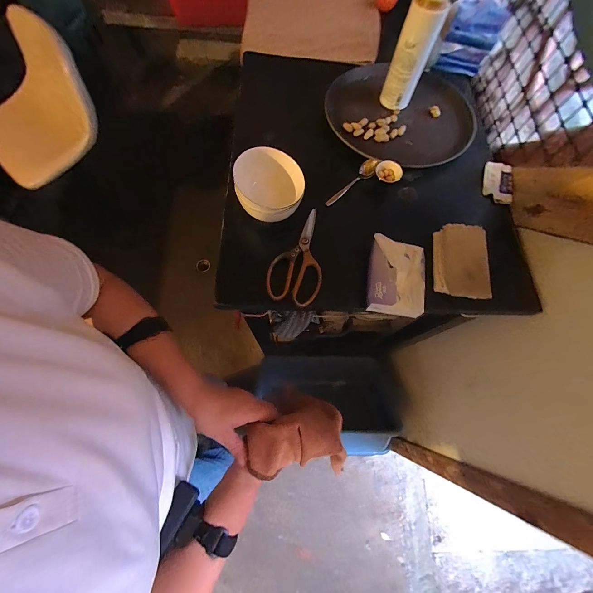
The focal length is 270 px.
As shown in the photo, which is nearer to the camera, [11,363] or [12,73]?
[11,363]

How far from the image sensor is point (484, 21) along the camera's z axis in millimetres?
652

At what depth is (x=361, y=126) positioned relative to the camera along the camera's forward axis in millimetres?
617

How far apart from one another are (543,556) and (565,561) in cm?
12.1

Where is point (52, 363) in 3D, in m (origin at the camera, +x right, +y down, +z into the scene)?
(-0.176, 0.048, 0.192)

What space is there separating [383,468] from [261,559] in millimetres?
656

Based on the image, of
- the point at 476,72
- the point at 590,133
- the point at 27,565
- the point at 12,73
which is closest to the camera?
the point at 27,565

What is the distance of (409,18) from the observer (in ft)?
1.71

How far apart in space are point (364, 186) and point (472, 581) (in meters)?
1.90

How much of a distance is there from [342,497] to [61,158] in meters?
1.85

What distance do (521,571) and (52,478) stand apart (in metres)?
2.13

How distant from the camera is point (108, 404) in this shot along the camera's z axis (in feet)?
0.71

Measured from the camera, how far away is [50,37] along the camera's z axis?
957 millimetres

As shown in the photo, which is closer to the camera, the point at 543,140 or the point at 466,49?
the point at 543,140

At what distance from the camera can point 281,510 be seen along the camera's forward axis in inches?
47.05

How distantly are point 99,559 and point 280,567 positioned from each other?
137.9 centimetres

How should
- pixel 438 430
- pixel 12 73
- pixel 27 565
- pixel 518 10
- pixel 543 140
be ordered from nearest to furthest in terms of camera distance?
pixel 27 565 → pixel 543 140 → pixel 518 10 → pixel 438 430 → pixel 12 73

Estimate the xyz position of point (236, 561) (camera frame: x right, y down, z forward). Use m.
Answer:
(-0.253, 1.117, 1.121)

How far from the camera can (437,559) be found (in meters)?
1.28

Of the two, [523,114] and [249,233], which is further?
[523,114]

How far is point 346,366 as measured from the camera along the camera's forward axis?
3.961 feet

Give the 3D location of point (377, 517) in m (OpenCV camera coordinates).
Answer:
(0.369, 1.004, 1.205)

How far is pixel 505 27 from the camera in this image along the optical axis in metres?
0.66
